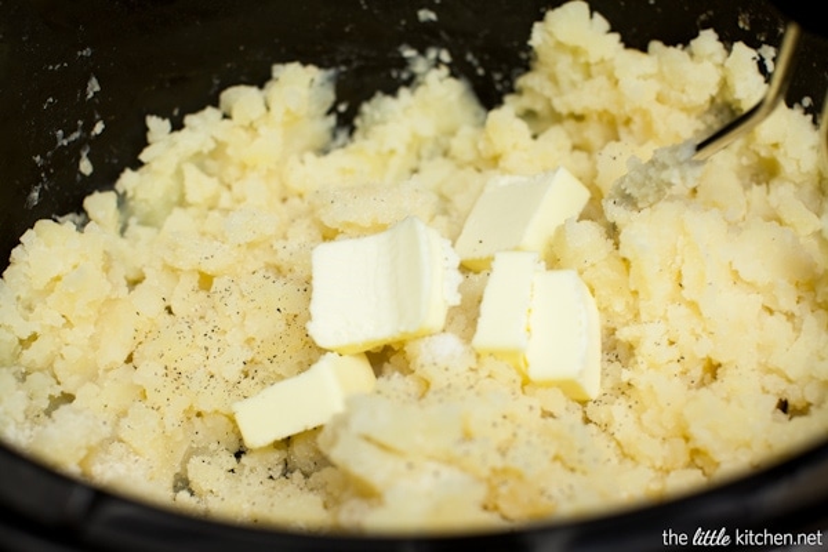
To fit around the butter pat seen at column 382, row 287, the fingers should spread 26 millimeters.
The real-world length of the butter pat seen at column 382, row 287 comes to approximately 38 millimeters.
